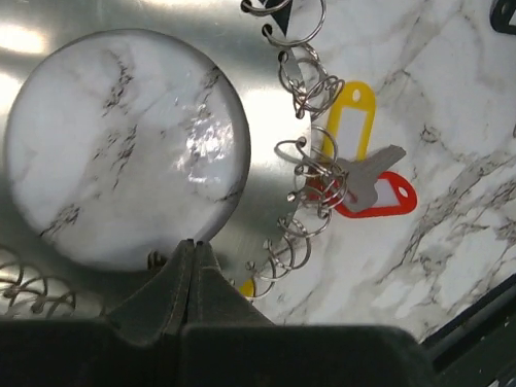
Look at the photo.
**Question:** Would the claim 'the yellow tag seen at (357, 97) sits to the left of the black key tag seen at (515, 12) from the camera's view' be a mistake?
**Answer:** No

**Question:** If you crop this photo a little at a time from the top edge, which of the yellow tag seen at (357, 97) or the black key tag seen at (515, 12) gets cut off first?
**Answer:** The black key tag

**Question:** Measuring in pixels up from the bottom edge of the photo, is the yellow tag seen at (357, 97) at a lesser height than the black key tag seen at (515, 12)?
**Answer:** Yes

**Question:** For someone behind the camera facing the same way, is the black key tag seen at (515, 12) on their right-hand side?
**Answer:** Yes

